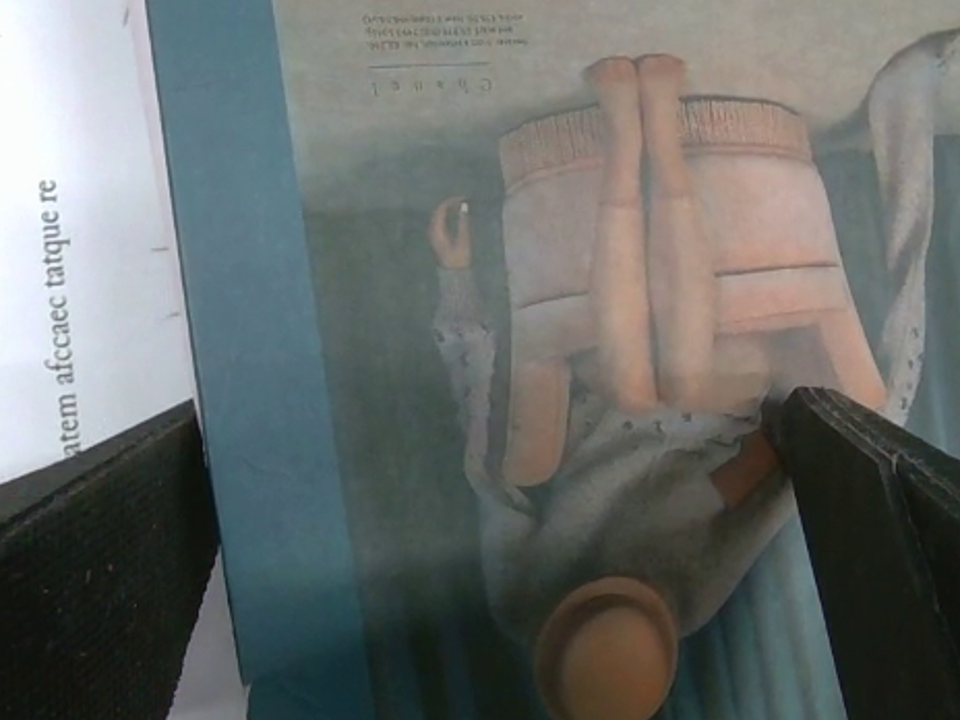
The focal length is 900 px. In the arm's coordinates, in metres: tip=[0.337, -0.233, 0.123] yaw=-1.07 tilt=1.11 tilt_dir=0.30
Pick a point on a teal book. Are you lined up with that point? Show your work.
Teal book: at (619, 52)
Where the gripper would land if lowered vertically: (514, 408)
Gap right in the image ≈ 0.012 m
Gap up in the image ≈ 0.059 m
Image right, in the arm's axes = (cos(yaw), sin(yaw)) = (cos(-1.07), sin(-1.07)) = (0.480, -0.877)
Image up, in the arm's axes = (-sin(yaw), cos(yaw)) = (0.877, 0.480)
Move = gap right × image right + gap up × image up = 0.012 × (0.480, -0.877) + 0.059 × (0.877, 0.480) = (0.058, 0.018) m
Target = tip + move = (0.337, -0.233) + (0.058, 0.018) = (0.395, -0.215) m
Distance to move = √(0.058² + 0.018²) = 0.061 m
Lined up (within 0.02 m)? 0.061 ≥ 0.02, so no
